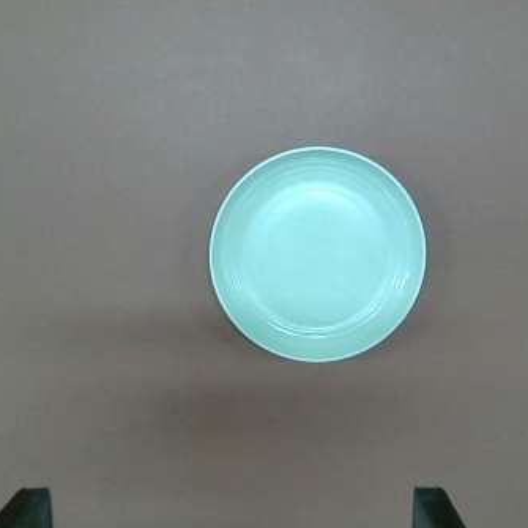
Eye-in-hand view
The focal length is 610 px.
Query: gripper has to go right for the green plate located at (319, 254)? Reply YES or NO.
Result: YES
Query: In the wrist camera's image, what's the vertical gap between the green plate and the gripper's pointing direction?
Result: Relative to where the jaws point in the wrist view, the green plate is 41 millimeters up.
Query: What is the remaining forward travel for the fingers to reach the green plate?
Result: Only counting the approach direction, the green plate is forward of the fingertip plane by 418 millimeters.
